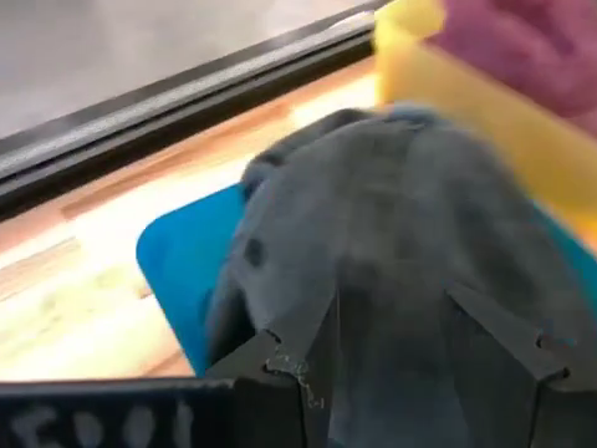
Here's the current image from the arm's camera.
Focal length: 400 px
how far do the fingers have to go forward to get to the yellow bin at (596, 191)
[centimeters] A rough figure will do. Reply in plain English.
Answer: The axial distance from the jaws to the yellow bin at (596, 191) is 16 centimeters.
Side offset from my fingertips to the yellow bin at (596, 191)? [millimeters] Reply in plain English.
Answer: Taken left-right from the claw, the yellow bin at (596, 191) is located 148 millimeters right.
